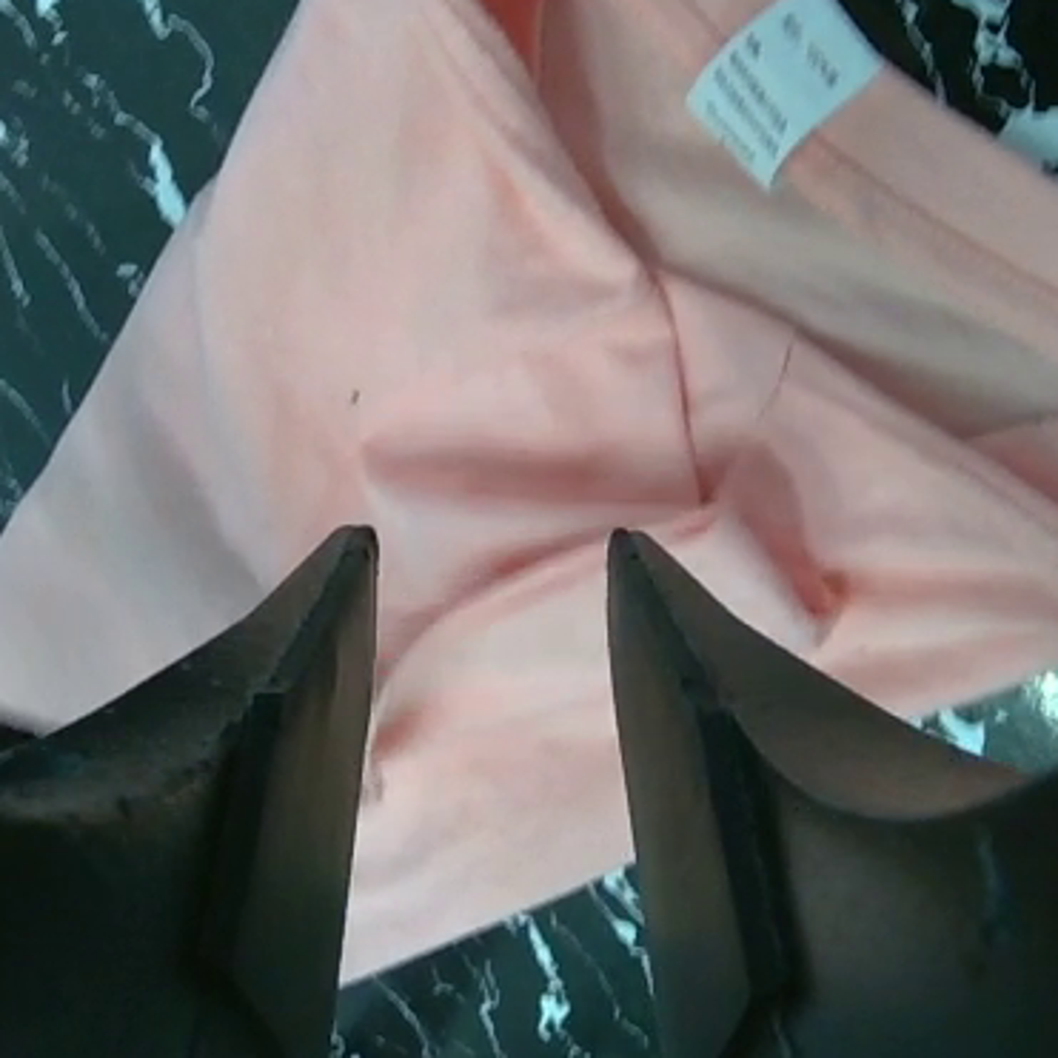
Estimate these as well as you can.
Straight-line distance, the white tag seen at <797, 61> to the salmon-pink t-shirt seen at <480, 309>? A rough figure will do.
about 9 centimetres
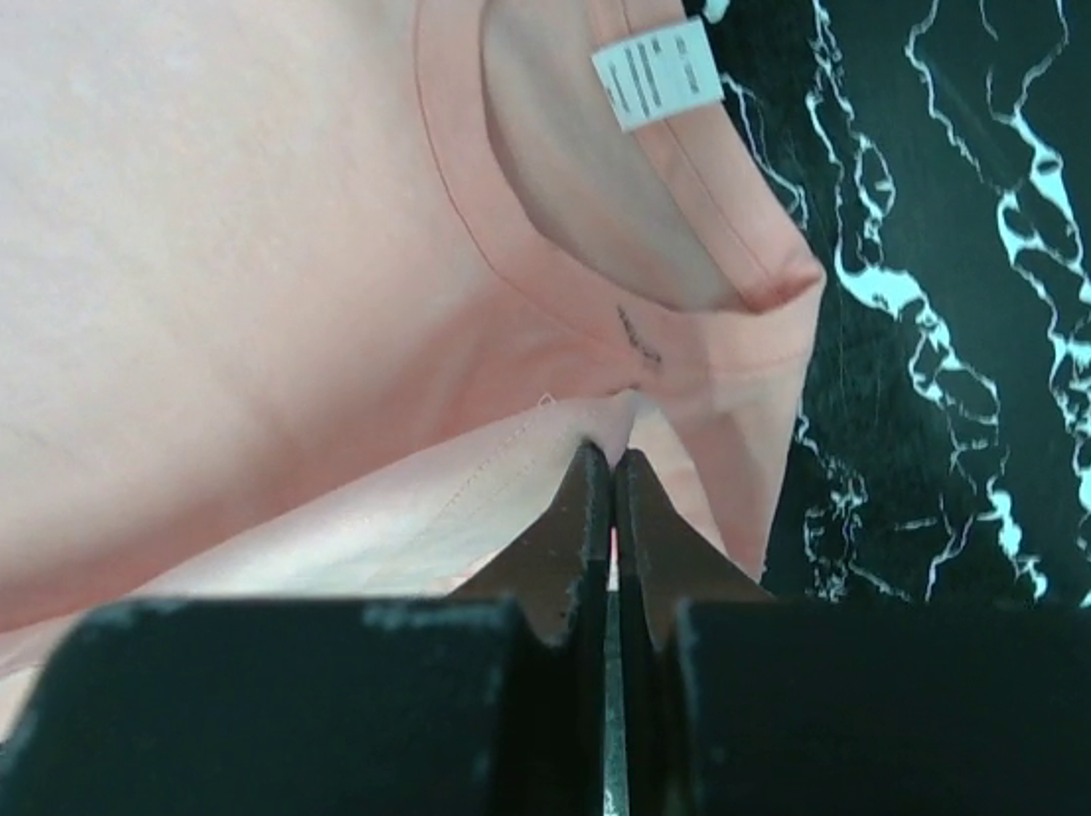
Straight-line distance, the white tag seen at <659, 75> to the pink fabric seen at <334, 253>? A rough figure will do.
about 12 centimetres
